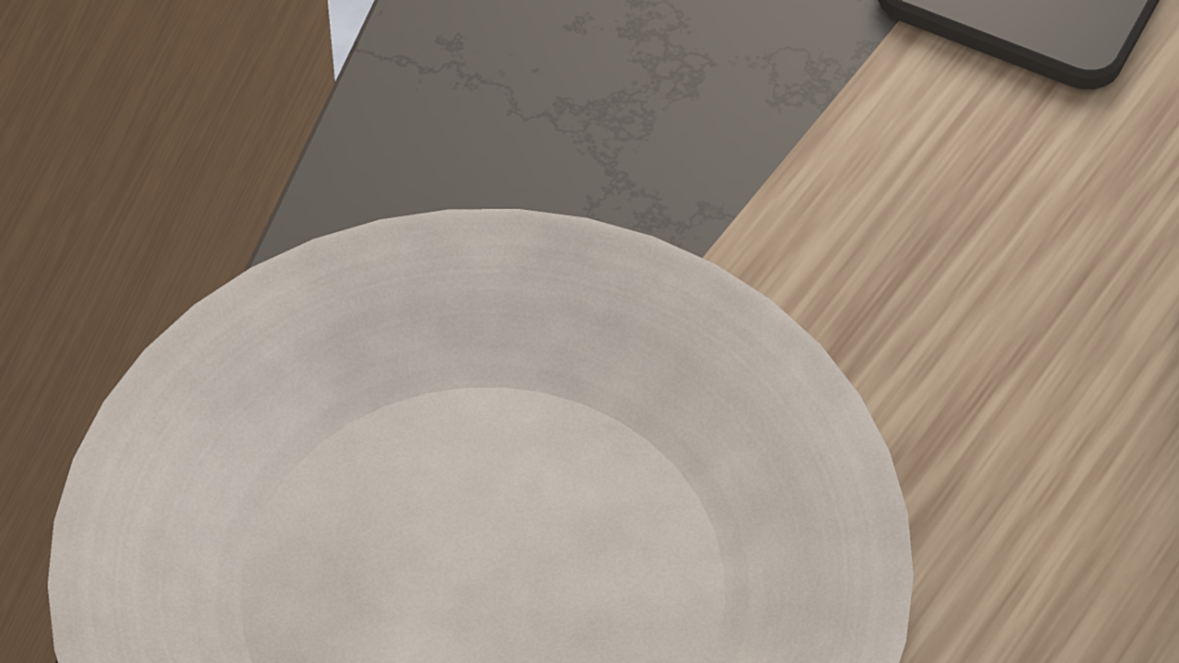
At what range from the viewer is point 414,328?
0.850m

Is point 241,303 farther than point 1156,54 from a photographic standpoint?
No

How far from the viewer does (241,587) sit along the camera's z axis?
80.9cm

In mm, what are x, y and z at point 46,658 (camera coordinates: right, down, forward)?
(-257, 155, 1467)

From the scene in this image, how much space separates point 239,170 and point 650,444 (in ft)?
2.498

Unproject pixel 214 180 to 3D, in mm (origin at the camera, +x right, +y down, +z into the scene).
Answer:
(-185, -75, 1528)

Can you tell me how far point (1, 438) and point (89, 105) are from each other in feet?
0.486

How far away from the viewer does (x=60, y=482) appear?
142.1 cm

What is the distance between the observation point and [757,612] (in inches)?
31.60

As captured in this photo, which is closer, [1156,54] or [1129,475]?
[1129,475]

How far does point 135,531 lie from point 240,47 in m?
0.736

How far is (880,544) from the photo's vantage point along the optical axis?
2.621 ft

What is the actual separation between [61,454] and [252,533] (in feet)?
2.009

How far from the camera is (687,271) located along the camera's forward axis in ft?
2.783

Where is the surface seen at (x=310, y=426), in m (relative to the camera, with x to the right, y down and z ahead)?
(-0.075, 0.026, 0.837)

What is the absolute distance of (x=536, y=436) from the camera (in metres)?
0.838

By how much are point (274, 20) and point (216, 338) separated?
0.740 m

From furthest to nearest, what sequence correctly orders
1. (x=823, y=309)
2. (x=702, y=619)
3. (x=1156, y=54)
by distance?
(x=1156, y=54) > (x=823, y=309) > (x=702, y=619)

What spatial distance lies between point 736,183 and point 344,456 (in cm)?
14.6

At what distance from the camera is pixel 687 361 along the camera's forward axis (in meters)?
0.842

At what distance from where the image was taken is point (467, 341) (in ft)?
2.790

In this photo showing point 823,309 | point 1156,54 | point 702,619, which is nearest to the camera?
point 702,619
